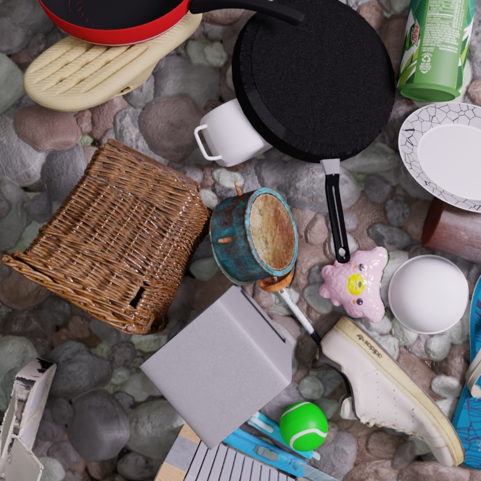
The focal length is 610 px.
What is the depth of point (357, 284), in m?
0.804
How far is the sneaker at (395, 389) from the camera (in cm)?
80.9
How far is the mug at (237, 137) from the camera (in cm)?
80.4
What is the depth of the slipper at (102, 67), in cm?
82.2
